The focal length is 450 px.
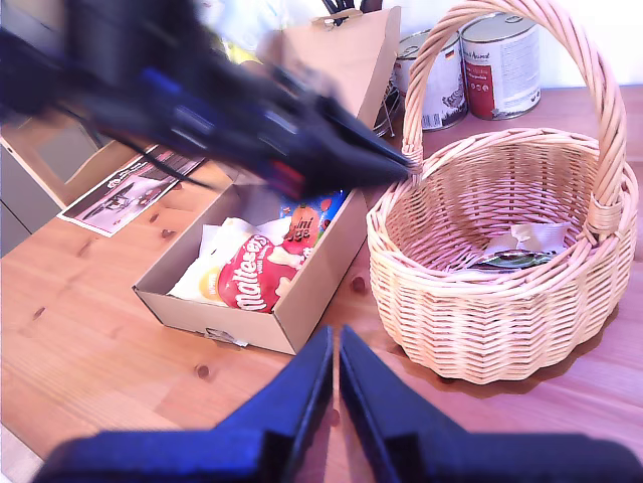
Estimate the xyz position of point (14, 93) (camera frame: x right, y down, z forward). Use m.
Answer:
(-0.160, -0.077, 0.232)

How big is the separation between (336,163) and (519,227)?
0.905 ft

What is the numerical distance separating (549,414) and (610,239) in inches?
5.42

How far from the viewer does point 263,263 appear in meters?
0.49

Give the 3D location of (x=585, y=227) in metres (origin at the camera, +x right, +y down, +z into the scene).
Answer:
(0.171, -0.011, 0.305)

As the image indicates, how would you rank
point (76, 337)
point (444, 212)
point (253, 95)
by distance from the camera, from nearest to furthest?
point (253, 95) < point (444, 212) < point (76, 337)

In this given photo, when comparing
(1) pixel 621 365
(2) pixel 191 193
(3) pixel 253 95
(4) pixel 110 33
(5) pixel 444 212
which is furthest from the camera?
(2) pixel 191 193

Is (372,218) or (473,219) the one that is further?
(473,219)

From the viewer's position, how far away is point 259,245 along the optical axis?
20.04 inches

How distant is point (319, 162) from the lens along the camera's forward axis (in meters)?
0.26

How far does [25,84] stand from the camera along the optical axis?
0.759 ft

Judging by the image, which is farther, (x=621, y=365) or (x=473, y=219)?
(x=473, y=219)

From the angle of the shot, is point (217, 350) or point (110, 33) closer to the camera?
point (110, 33)

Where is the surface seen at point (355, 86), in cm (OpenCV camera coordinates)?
(3.6, -20.9, 60.4)

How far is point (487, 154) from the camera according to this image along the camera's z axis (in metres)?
0.43

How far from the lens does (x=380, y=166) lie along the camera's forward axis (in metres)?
0.28

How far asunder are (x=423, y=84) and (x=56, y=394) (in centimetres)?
50.5

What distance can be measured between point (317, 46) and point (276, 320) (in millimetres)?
424

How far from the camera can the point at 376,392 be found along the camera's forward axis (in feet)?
0.30

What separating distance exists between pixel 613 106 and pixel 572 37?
0.04 metres

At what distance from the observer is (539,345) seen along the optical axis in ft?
1.05

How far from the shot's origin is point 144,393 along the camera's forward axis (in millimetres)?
475

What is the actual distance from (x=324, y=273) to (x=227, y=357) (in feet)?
0.44
